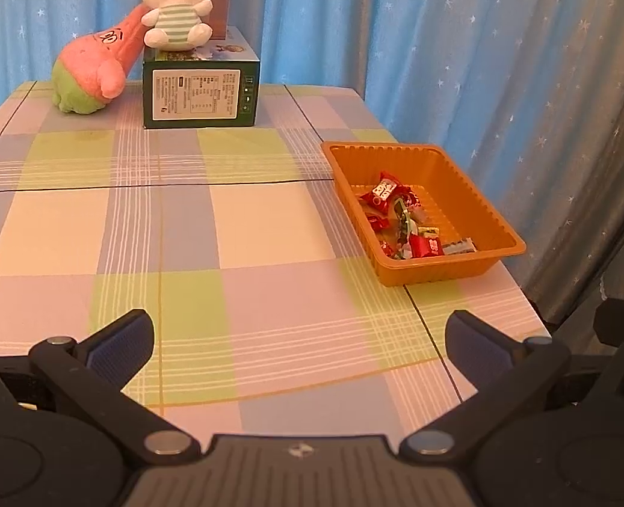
farther one between the point at <465, 71> and the point at <422, 360>: the point at <465, 71>
spatial distance the point at <199, 210> to the point at <465, 71>: 78.6 centimetres
lens-to-point at <163, 390> distance: 39.1 centimetres
depth to the point at <440, 127>: 112.0 centimetres
lens-to-point at <199, 210> distance: 59.4 centimetres
depth reading for the point at <449, 204>: 67.1 centimetres
distance camera to the point at <254, 229>: 58.8 centimetres
